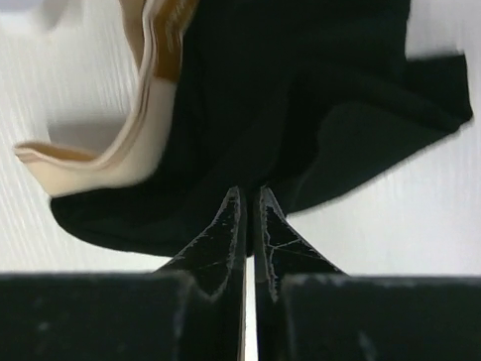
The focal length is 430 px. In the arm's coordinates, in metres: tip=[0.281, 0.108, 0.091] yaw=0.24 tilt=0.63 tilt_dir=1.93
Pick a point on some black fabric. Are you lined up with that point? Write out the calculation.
Black fabric: at (302, 76)
Where the gripper would land if it went straight down: (262, 149)
Offset right in the picture ~ 0.019 m
Offset up in the picture ~ 0.035 m
Picture right, in the arm's axes = (cos(yaw), sin(yaw)) = (cos(0.24), sin(0.24)) = (0.971, 0.238)
Picture up, in the arm's axes = (-sin(yaw), cos(yaw)) = (-0.238, 0.971)
Move = offset right * picture right + offset up * picture up = 0.019 * (0.971, 0.238) + 0.035 * (-0.238, 0.971) = (0.010, 0.039) m
Target = tip + move = (0.281, 0.108) + (0.010, 0.039) = (0.291, 0.147) m
Length of the move = sqrt(0.010**2 + 0.039**2) = 0.040 m
Lined up (within 0.02 m)? 0.040 >= 0.02, so no
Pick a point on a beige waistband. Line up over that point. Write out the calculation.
Beige waistband: at (153, 38)
Where the gripper would land if it went straight down: (262, 149)
Offset right in the picture ~ -0.047 m
Offset up in the picture ~ 0.053 m
Picture right, in the arm's axes = (cos(yaw), sin(yaw)) = (cos(0.24), sin(0.24)) = (0.971, 0.238)
Picture up, in the arm's axes = (-sin(yaw), cos(yaw)) = (-0.238, 0.971)
Move = offset right * picture right + offset up * picture up = -0.047 * (0.971, 0.238) + 0.053 * (-0.238, 0.971) = (-0.058, 0.040) m
Target = tip + move = (0.281, 0.108) + (-0.058, 0.040) = (0.223, 0.148) m
Length of the move = sqrt((-0.058)**2 + 0.040**2) = 0.070 m
Lined up to begin with (within 0.02 m)? 0.070 >= 0.02, so no
